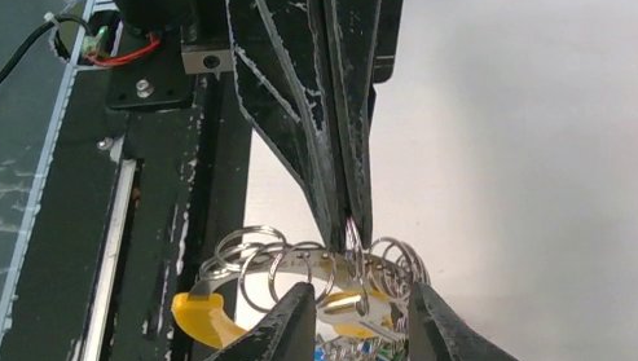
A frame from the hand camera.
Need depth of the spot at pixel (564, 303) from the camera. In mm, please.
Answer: 325 millimeters.
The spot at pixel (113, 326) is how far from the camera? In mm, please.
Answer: 381 millimeters.
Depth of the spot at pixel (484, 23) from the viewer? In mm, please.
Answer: 448 millimeters.
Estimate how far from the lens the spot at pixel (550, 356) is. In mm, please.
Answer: 311 millimeters.
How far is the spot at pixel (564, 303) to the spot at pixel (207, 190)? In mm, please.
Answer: 262 millimeters.
